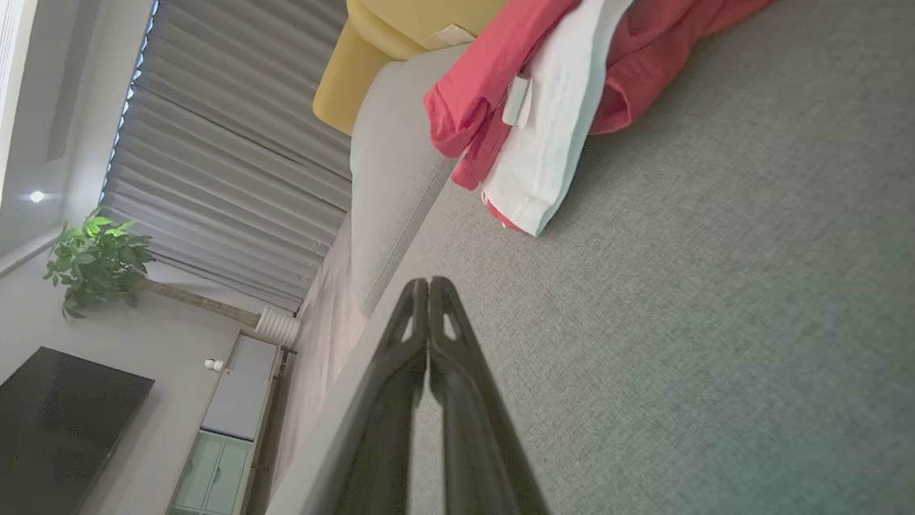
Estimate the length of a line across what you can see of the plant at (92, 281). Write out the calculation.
Real span ≈ 79.8 cm
Edges: (80, 318), (112, 221)
Span in the image = sqrt((112 - 80)^2 + (318 - 221)^2) = 102 px
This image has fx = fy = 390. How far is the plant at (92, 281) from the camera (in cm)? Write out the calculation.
Distance = focal length * real span / span in the image = 390 * 79.8 / 102 = 305.1 cm
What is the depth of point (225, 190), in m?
3.718
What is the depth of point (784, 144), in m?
0.134
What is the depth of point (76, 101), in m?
3.103
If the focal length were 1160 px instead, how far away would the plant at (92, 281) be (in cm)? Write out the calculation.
Distance = focal length * real span / span in the image = 1160 * 79.8 / 102 = 907.5 cm
